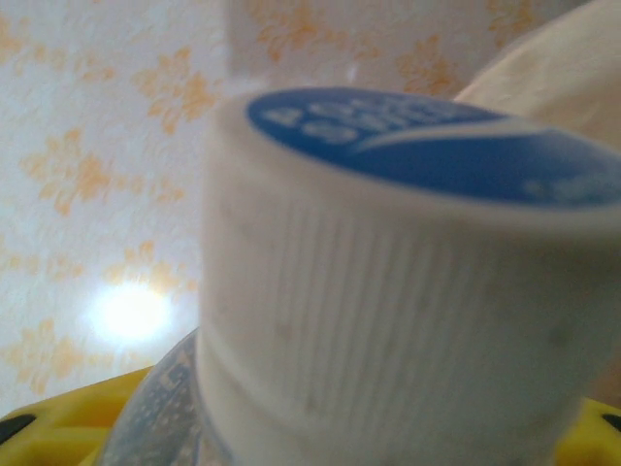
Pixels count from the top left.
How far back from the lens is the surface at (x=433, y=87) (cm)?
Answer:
About 31.8 centimeters.
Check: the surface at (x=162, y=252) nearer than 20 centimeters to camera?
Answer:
nope
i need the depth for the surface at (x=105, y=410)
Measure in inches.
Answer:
2.7 inches from the camera.
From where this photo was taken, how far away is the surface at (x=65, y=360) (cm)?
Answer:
That's 29.1 centimeters.
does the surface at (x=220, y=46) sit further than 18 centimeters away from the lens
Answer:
yep
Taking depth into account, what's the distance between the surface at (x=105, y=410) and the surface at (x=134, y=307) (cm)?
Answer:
It comes to 25.1 centimeters.
